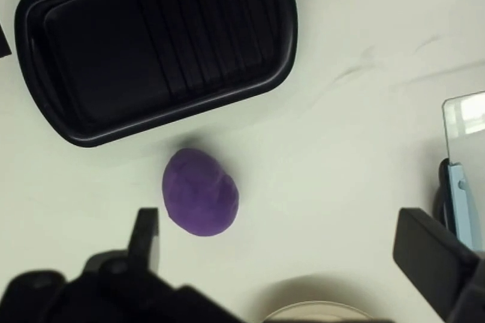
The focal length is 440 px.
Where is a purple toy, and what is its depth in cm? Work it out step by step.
Location: (199, 186)
Endpoints: (168, 163), (230, 225)
Size in pixels = √((230 - 168)² + (225 - 163)²) = 88 px
Actual size ≈ 8.1 cm
Distance = focal length · actual size / size in pixels = 440 · 8.1 / 88 = 40.5 cm
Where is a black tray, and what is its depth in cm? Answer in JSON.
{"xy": [156, 33], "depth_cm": 41.2}
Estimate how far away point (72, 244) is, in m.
0.503
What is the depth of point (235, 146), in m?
0.432
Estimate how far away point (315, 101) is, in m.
0.406
